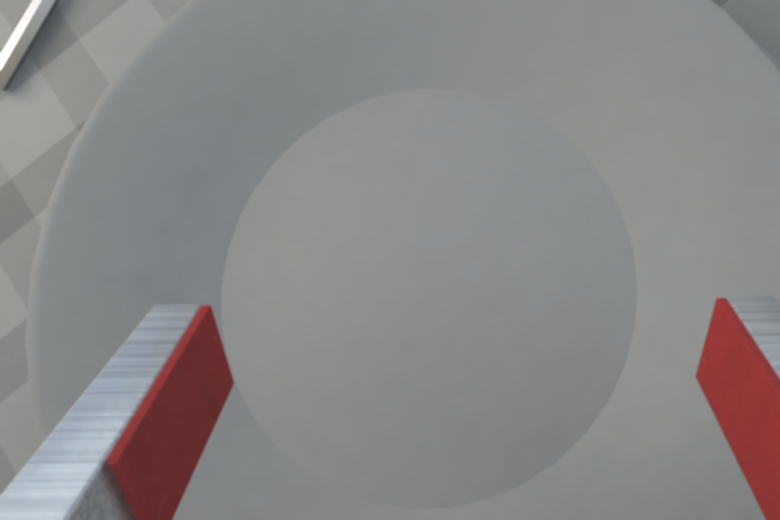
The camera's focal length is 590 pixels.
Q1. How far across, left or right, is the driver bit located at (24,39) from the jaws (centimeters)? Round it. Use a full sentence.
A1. To line the gripper up with the driver bit located at (24,39), it needs to move 14 centimeters left.

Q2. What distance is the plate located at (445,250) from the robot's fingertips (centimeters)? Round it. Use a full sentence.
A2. The plate located at (445,250) sits 5 centimeters from the gripper's fingertips.

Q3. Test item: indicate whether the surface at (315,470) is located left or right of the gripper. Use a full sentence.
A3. With respect to the fingers, the surface at (315,470) is located on the left.

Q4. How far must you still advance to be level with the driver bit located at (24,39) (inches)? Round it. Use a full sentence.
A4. Moving straight along its axis, the tool tip reaches the level of the driver bit located at (24,39) after 4 inches.

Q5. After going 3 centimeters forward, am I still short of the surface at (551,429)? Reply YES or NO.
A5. NO

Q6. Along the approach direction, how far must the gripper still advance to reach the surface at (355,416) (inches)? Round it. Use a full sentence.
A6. The forward distance from the fingertips along the gripper's axis to the surface at (355,416) is 1 inch.

